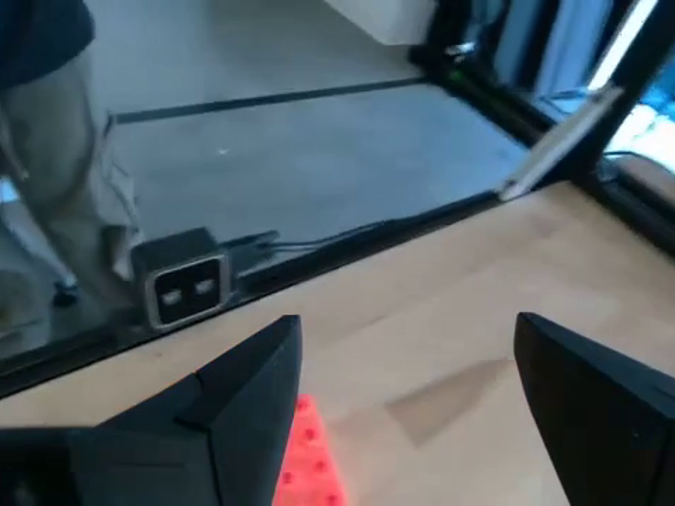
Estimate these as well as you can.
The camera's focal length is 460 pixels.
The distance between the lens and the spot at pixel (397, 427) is 10.3 inches.
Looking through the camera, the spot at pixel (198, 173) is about 56.1 inches away.
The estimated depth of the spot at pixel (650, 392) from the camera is 2.5 inches.
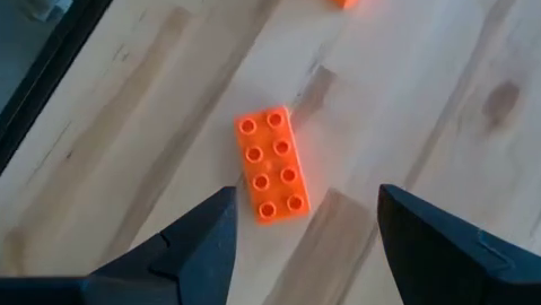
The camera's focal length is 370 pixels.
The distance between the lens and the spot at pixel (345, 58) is 9.1 inches.
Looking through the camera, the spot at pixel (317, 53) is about 9.1 inches away.
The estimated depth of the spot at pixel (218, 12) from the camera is 9.2 inches.
